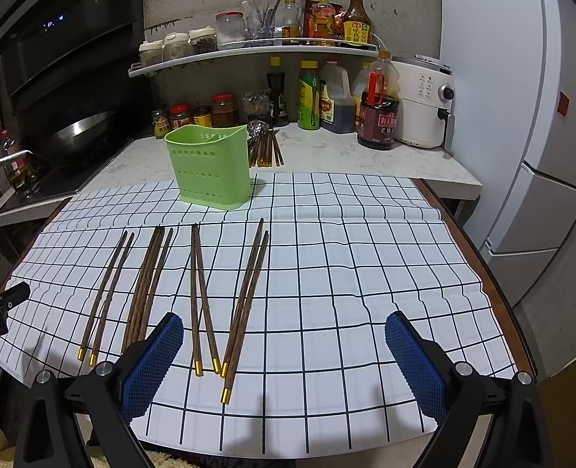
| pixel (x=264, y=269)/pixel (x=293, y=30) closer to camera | pixel (x=264, y=269) |
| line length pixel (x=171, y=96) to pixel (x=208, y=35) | 29 centimetres |
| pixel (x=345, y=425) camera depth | 18 centimetres |
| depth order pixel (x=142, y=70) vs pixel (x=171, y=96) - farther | pixel (x=171, y=96) |
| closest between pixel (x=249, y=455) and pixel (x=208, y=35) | pixel (x=249, y=455) |
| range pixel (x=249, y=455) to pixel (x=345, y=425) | 9 centimetres |
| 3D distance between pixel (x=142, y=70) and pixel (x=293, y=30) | 49 centimetres |
